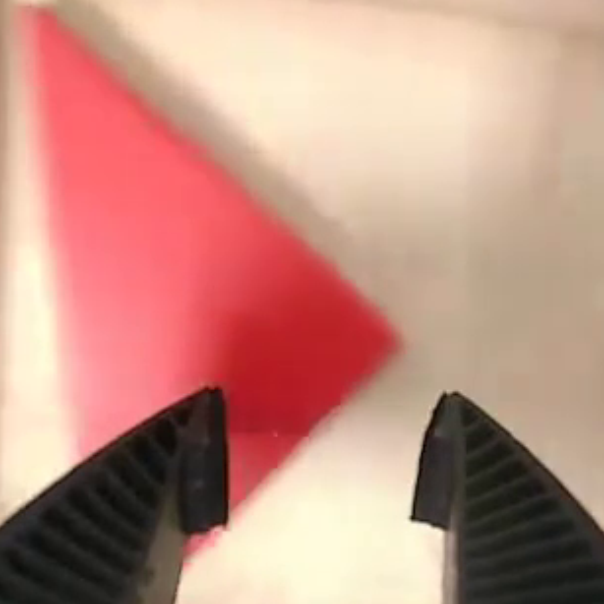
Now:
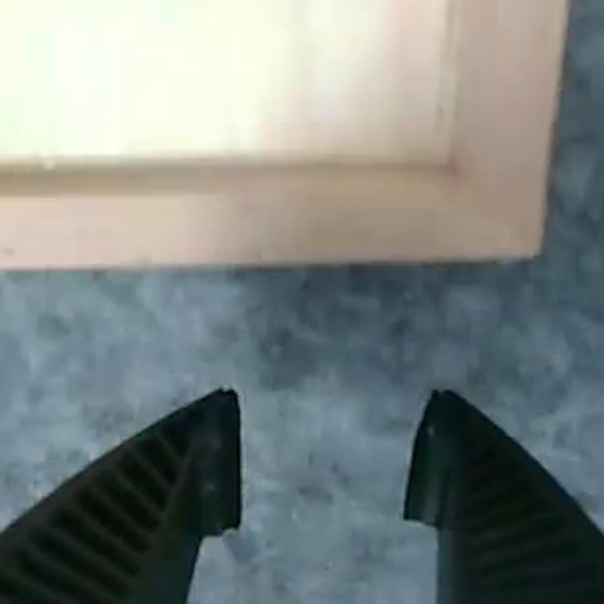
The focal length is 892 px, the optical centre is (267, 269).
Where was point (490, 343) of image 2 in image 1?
out of view
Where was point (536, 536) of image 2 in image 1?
on the gripper
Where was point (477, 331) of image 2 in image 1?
out of view
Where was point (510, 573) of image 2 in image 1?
on the gripper
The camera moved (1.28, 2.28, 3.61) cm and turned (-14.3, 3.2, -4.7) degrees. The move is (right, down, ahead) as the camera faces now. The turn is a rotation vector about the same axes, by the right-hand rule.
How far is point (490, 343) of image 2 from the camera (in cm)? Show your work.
Same point in image 1: out of view, so can't triangulate
Estimated depth ≈ 13.4 cm
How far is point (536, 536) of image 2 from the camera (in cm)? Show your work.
Same point in image 1: it moves with the camera, so can't triangulate
Estimated depth ≈ 9.8 cm
